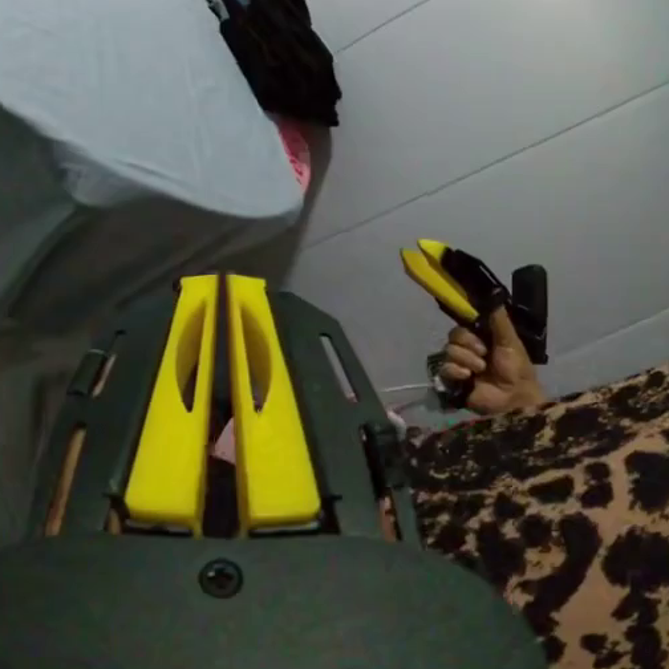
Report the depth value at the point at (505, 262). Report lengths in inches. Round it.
46 inches

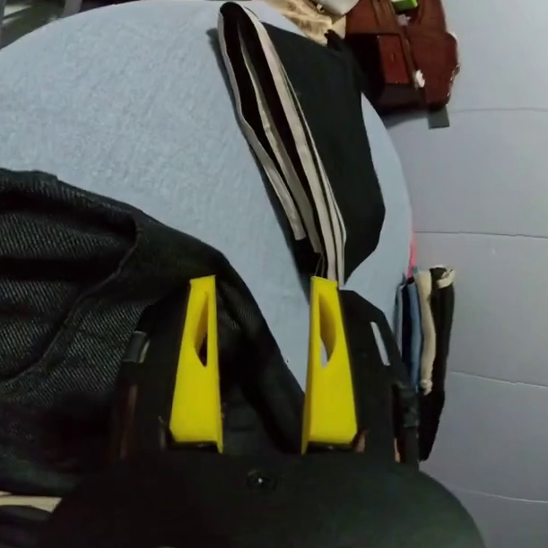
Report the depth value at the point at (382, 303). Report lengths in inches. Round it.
27 inches

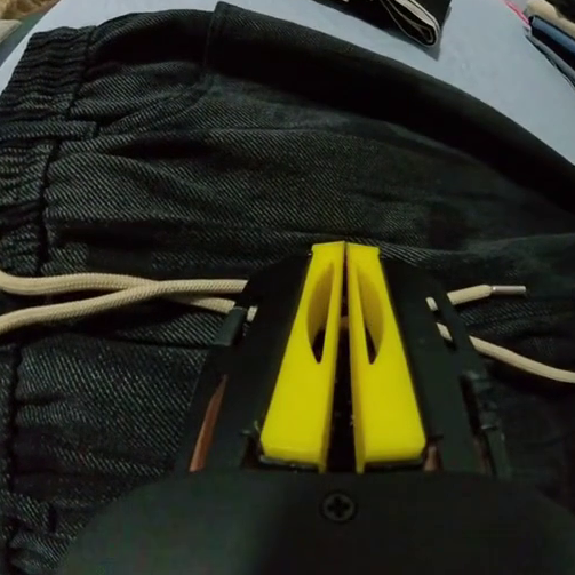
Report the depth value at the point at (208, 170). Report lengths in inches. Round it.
6 inches

